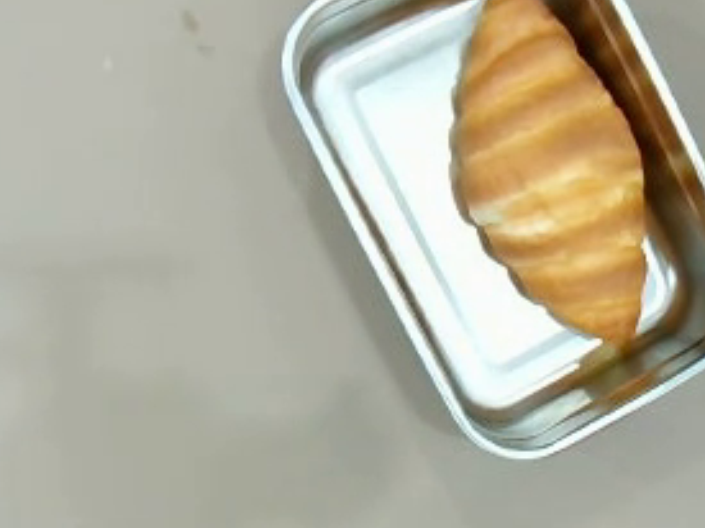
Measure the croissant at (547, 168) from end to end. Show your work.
Actual size ~ 12.6 cm
Edges: (469, 41), (637, 314)
Size in pixels = sqrt((637 - 469)**2 + (314 - 41)**2) = 321 px
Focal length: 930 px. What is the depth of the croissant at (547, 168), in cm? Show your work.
Depth = focal length * actual size / size in pixels = 930 * 12.6 / 321 = 36.5 cm
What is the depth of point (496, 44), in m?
0.347
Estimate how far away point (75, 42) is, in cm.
35.3
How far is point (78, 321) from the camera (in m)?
0.360
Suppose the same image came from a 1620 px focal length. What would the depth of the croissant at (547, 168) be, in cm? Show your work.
Depth = focal length * actual size / size in pixels = 1620 * 12.6 / 321 = 63.6 cm
